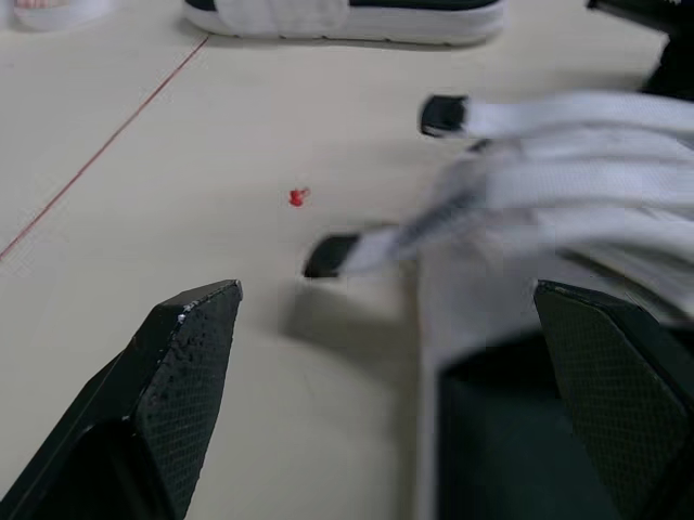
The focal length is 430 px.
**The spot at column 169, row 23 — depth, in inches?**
15.5 in

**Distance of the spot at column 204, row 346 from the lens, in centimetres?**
7.8 cm

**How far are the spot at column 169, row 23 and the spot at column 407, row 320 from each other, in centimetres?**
38.7 cm

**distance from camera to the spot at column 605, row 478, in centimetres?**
7.2 cm

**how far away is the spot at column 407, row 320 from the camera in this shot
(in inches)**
6.4 in

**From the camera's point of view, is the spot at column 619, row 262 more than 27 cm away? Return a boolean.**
False

